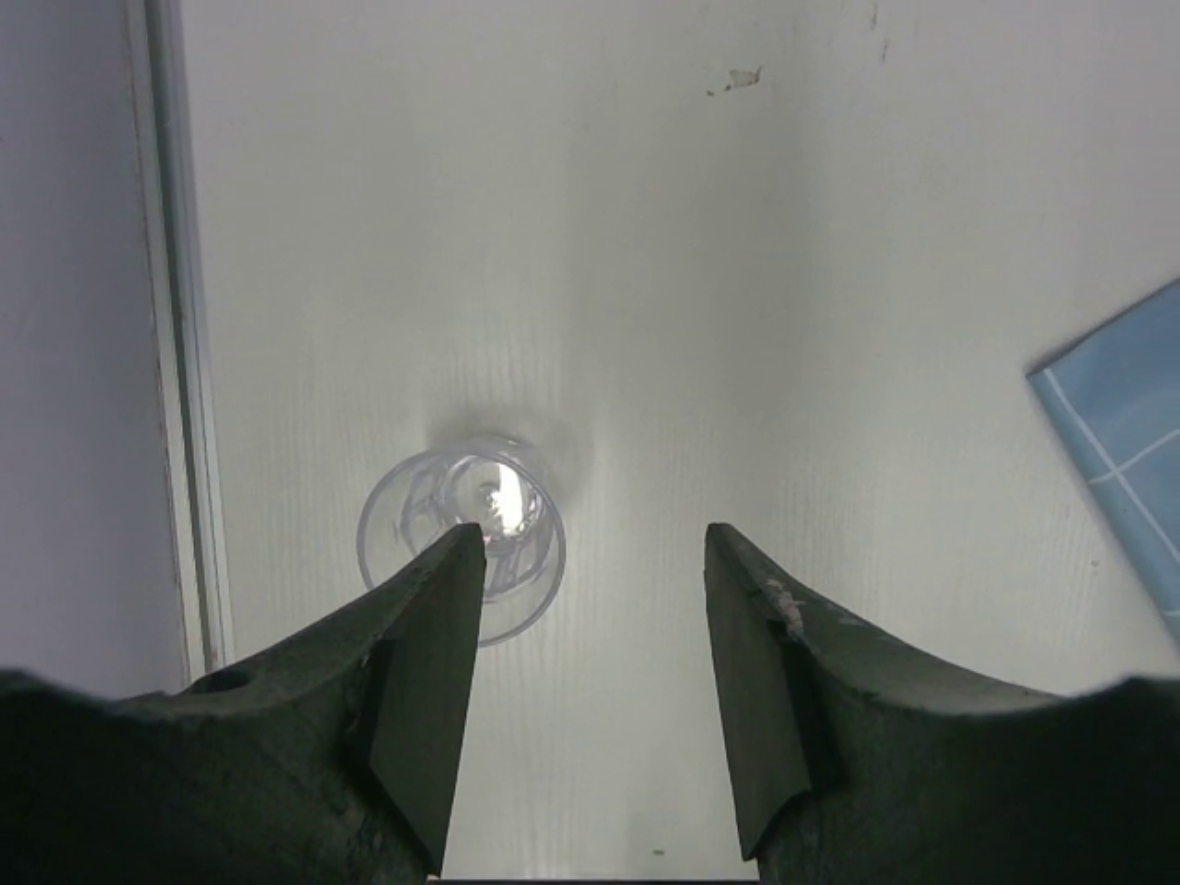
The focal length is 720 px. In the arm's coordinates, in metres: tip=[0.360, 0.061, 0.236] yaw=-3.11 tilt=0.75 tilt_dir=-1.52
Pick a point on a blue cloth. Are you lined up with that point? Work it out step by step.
Blue cloth: pixel (1109, 395)
Spot straight below the gripper: (602, 423)
Gap right in the picture ~ 0.258 m
Gap up in the picture ~ 0.013 m
Picture right, in the arm's axes = (cos(yaw), sin(yaw)) = (cos(-3.11), sin(-3.11)) = (-1.000, -0.032)
Picture up, in the arm's axes = (-sin(yaw), cos(yaw)) = (0.032, -1.000)
Move = gap right * picture right + gap up * picture up = 0.258 * (-1.000, -0.032) + 0.013 * (0.032, -1.000) = (-0.258, -0.021) m
New position = tip + move = (0.360, 0.061) + (-0.258, -0.021) = (0.102, 0.040) m
Length of the move = sqrt((-0.258)**2 + (-0.021)**2) = 0.259 m
Lined up (within 0.02 m)? 0.259 >= 0.02, so no
